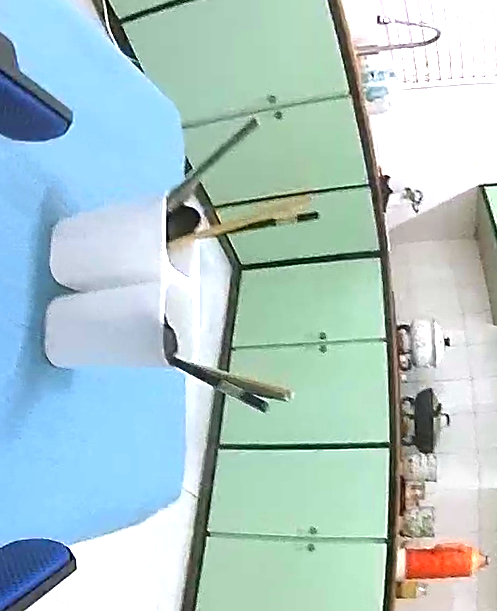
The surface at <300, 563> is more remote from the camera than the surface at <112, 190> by 106 cm.
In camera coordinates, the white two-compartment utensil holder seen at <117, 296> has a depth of 40 cm.
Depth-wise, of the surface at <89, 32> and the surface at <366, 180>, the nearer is the surface at <89, 32>.
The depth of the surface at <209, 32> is 149 cm.
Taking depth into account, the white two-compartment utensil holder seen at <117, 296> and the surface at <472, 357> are 244 cm apart.
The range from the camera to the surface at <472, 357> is 245 cm.
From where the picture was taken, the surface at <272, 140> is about 185 cm away.
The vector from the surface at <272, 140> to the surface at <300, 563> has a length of 157 cm.
